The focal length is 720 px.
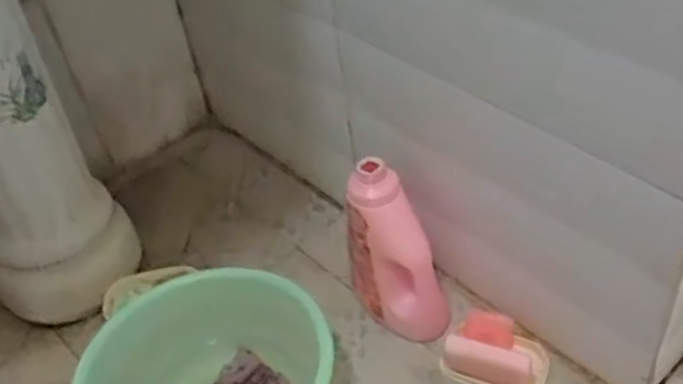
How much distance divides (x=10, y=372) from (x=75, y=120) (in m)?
0.402

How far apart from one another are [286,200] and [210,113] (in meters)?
0.267

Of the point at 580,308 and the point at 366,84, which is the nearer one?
the point at 580,308

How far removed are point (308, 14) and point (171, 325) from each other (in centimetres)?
40.7

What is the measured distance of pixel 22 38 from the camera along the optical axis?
0.793 meters

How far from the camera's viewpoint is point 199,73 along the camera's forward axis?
1243 mm

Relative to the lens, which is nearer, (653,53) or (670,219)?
(653,53)

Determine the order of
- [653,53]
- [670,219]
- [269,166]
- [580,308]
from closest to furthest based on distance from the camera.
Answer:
1. [653,53]
2. [670,219]
3. [580,308]
4. [269,166]

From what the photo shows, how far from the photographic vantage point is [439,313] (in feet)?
2.792

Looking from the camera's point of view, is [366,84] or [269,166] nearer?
[366,84]

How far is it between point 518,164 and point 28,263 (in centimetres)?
59.9

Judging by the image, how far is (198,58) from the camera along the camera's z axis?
4.013ft

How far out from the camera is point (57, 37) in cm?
109.7

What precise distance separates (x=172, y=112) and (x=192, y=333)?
1.717ft

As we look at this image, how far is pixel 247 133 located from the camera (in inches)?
49.01

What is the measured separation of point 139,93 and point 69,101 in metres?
0.109

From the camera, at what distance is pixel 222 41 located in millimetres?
1140

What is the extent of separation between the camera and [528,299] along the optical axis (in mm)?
816

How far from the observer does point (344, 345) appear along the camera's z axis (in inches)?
34.62

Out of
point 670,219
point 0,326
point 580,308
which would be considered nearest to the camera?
point 670,219

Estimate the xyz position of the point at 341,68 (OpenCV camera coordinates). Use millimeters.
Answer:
(3, -150, 902)

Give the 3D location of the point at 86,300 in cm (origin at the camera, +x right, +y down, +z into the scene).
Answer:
(-33.4, 14.6, 98.8)

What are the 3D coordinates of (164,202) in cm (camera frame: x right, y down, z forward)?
(-27.0, 1.9, 114.9)
